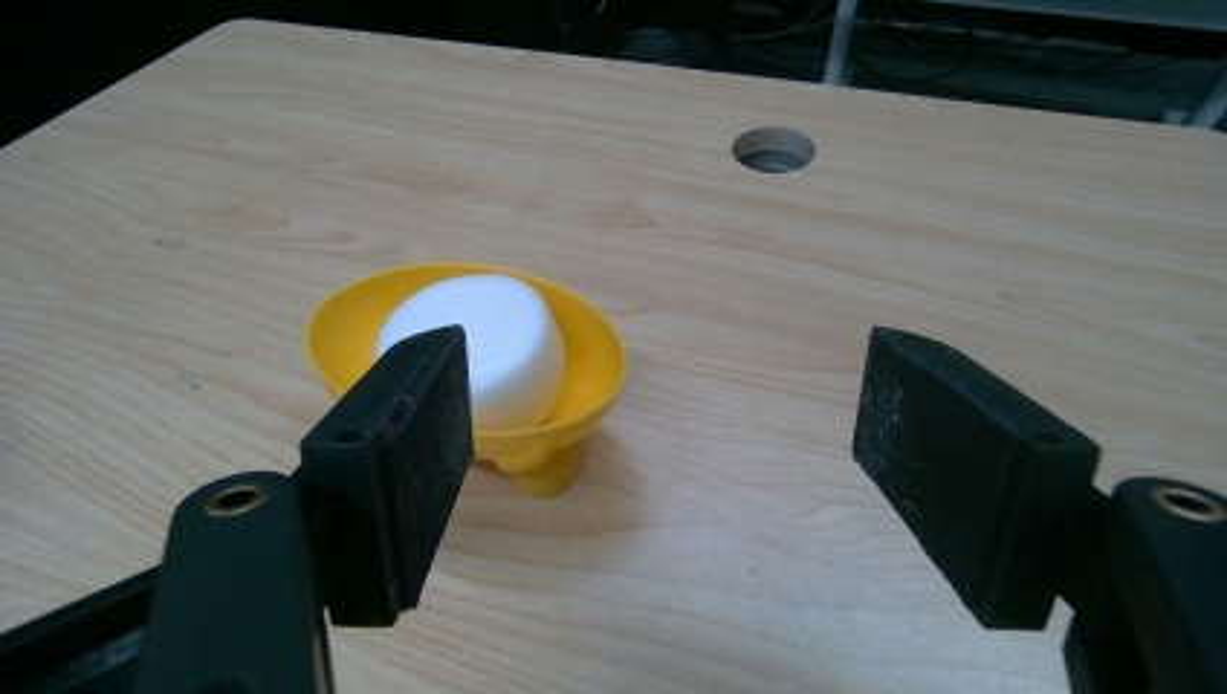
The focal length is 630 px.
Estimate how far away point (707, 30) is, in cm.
197.0
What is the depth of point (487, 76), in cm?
47.7
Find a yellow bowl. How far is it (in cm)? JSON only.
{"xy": [533, 455], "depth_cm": 21.1}
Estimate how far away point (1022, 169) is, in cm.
35.4
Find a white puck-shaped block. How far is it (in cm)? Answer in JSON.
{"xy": [493, 305], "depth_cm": 22.8}
